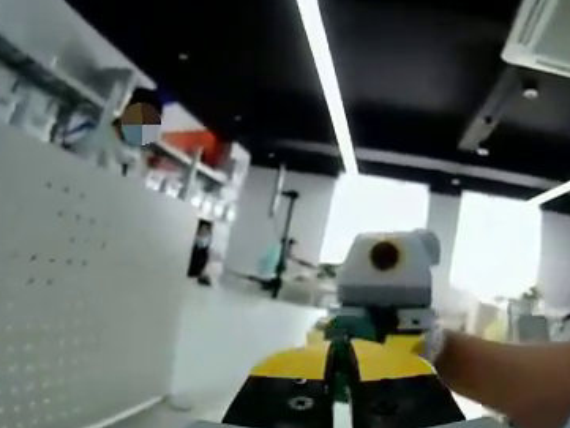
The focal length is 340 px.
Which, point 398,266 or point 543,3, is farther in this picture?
point 543,3

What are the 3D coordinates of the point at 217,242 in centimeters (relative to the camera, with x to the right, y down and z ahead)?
(-98.0, 41.3, 475.1)

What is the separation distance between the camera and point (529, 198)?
4.31 m

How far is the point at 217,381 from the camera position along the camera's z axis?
67.8 cm

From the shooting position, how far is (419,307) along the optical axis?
0.24 meters

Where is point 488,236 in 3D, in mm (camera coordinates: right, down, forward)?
(3083, 399, 4443)

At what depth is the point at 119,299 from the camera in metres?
0.42

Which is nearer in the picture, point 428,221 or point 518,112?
point 518,112

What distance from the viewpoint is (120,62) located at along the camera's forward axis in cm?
285.7

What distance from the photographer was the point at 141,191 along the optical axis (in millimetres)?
432

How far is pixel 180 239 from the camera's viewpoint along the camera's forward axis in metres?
0.55

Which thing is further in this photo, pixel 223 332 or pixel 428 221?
pixel 428 221

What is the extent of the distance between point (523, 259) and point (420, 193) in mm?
2004

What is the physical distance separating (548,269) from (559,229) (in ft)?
2.34

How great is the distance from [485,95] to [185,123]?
3532 millimetres

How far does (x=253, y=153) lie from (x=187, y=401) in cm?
511.4

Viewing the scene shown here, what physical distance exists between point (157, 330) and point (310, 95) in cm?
335.7

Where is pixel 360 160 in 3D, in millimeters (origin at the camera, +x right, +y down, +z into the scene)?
(1200, -851, 5187)

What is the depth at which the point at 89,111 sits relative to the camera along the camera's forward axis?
2.51 metres

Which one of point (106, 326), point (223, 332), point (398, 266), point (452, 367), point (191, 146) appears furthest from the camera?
point (191, 146)

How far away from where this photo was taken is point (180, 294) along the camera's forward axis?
569mm

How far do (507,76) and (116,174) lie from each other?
9.806ft

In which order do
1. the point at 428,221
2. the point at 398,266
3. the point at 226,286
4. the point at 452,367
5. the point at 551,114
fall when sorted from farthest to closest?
1. the point at 428,221
2. the point at 551,114
3. the point at 226,286
4. the point at 452,367
5. the point at 398,266
